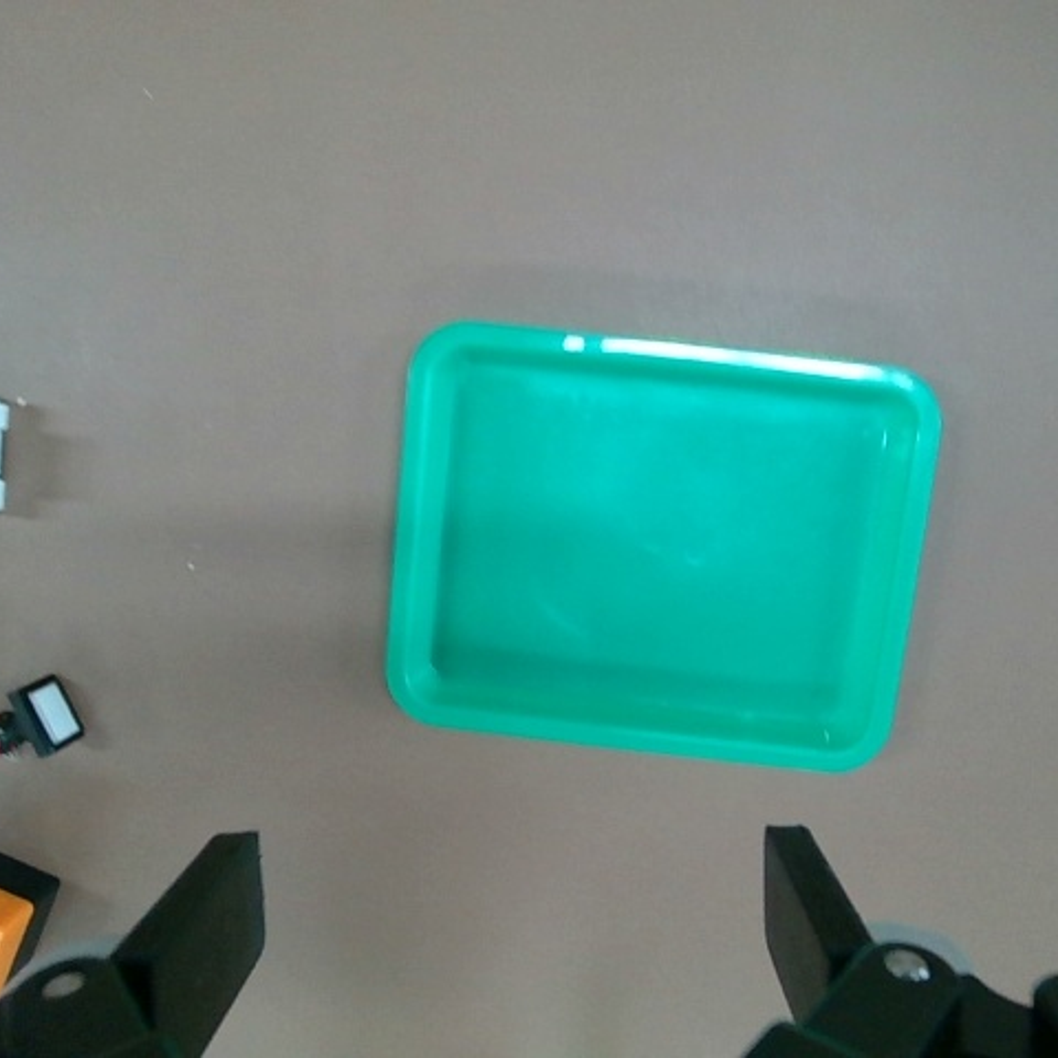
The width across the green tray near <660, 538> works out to 33 cm.
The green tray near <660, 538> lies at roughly 57 cm from the camera.
